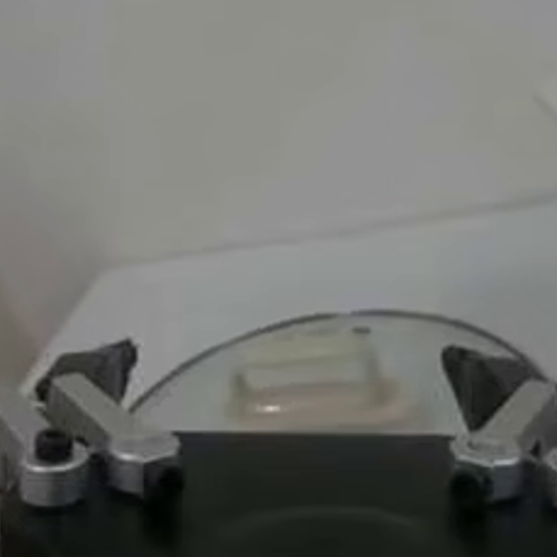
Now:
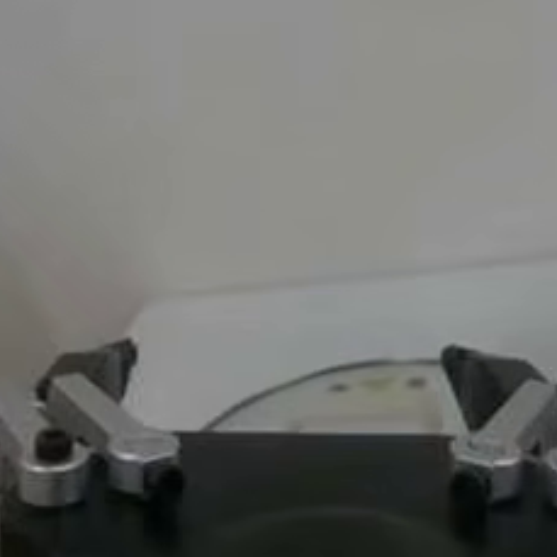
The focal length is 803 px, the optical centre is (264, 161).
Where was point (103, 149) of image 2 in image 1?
[52, 119]
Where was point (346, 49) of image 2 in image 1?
[289, 11]
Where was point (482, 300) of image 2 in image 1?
[428, 253]
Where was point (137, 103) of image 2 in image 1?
[84, 71]
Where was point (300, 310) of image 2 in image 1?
[252, 270]
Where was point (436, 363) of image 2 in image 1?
[382, 314]
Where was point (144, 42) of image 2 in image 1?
[89, 10]
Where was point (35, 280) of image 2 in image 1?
out of view
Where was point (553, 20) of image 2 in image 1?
out of view
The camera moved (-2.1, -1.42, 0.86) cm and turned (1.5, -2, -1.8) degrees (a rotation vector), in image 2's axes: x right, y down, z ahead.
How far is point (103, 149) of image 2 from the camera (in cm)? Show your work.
Match in image 1: (52, 119)
Lens distortion: small
With the camera's turn undone = (52, 119) rotated by (-1.5, 2, 1.8) degrees = (83, 134)
Parallax in x = 83 - 103 = -20 px
Pixels from centre = 83 - 264 = -181 px
Depth = (focal length * move right - pixels from centre * move ahead) / parallax = (803 * (-2.1) - (-181) * 0.86) / (-20) = (-1686.3 - (-155.66)) / (-20) = -1530.64 / (-20) = 76.5 cm
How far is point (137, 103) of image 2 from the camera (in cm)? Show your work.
Match in image 1: (84, 71)
Lens distortion: small
With the camera's turn undone = (84, 71) rotated by (-1.5, 2, 1.8) degrees = (116, 88)
Parallax in x = 116 - 137 = -21 px
Pixels from centre = 116 - 264 = -148 px
Depth = (focal length * move right - pixels from centre * move ahead) / parallax = (803 * (-2.1) - (-148) * 0.86) / (-21) = (-1686.3 - (-127.28)) / (-21) = -1559.02 / (-21) = 74.2 cm
